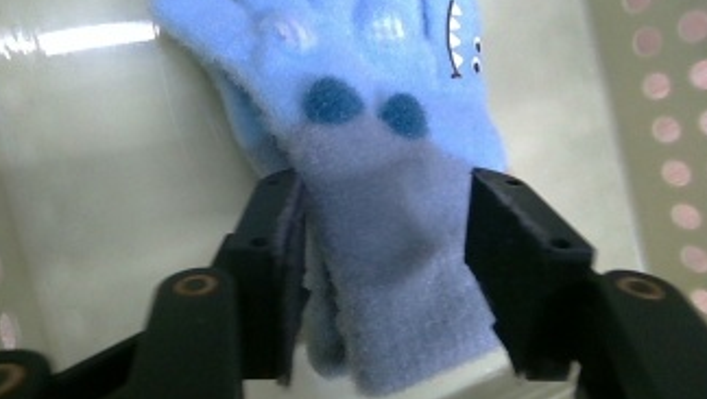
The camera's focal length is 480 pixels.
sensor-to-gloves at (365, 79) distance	12.3cm
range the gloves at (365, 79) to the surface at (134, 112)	6.4cm
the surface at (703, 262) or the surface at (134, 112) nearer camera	The surface at (134, 112)
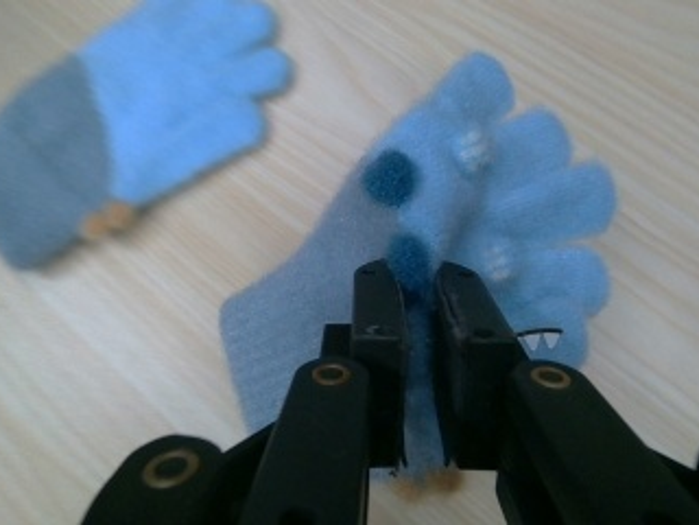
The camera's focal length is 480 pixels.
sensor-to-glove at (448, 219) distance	10.0cm
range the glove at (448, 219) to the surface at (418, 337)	2.6cm
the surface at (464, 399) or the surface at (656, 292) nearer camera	The surface at (464, 399)
